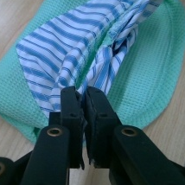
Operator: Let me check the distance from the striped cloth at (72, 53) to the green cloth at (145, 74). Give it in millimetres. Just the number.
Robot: 68
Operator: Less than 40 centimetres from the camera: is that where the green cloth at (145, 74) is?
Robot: Yes
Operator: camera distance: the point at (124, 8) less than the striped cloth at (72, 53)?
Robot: No
